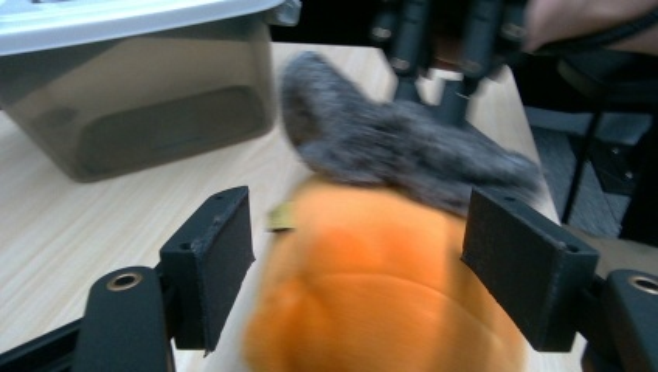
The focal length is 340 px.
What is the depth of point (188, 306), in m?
0.068
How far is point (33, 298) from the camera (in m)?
0.219
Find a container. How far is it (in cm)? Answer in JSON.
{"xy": [135, 78], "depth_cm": 25.3}
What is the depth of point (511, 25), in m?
0.144
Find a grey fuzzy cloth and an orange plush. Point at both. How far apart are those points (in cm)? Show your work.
Grey fuzzy cloth: at (368, 143), depth ≈ 14.0 cm
Orange plush: at (373, 303), depth ≈ 10.8 cm
Offset in the image plane ≈ 5.6 cm
Depth offset = 14.0 - 10.8 = 3.2 cm
Total distance = sqrt(offset in the image plane^2 + depth offset^2) = sqrt(5.6^2 + 3.2^2) = 6.4 cm
